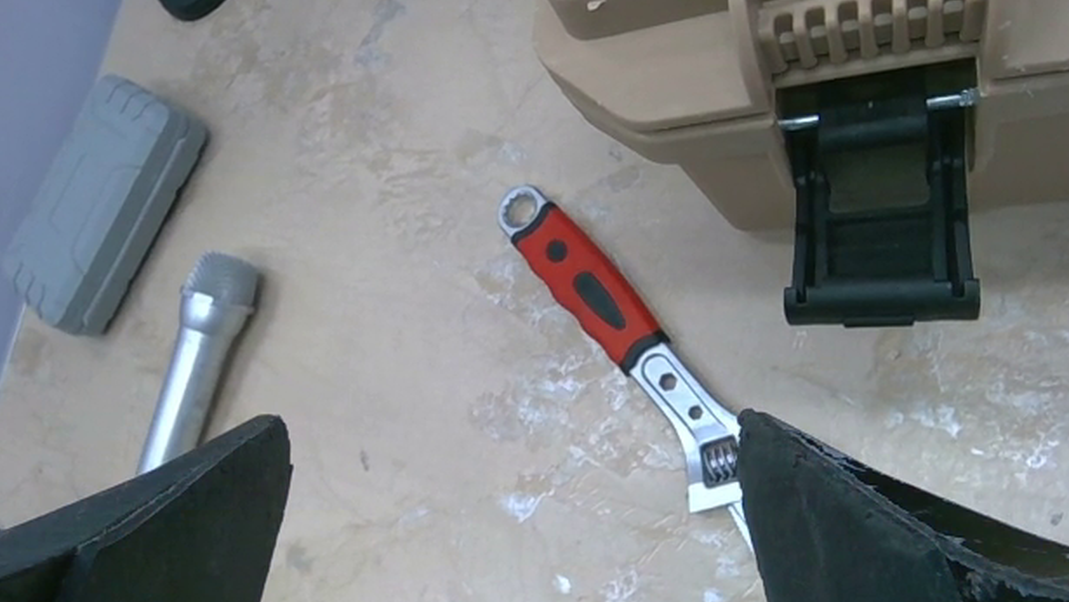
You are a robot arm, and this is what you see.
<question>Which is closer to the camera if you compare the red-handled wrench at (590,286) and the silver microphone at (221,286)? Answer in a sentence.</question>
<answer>Of the red-handled wrench at (590,286) and the silver microphone at (221,286), the shallower in depth is the red-handled wrench.</answer>
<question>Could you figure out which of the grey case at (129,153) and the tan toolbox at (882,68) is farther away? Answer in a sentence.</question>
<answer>Seen from the camera, of the grey case at (129,153) and the tan toolbox at (882,68) the further one is the grey case.</answer>
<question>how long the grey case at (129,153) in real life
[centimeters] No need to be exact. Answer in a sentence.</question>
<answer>In the real world, the longest dimension of the grey case at (129,153) is about 20 cm.</answer>
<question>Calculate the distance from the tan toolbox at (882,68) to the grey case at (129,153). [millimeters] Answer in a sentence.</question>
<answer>The direct distance between the tan toolbox at (882,68) and the grey case at (129,153) works out to 558 mm.</answer>
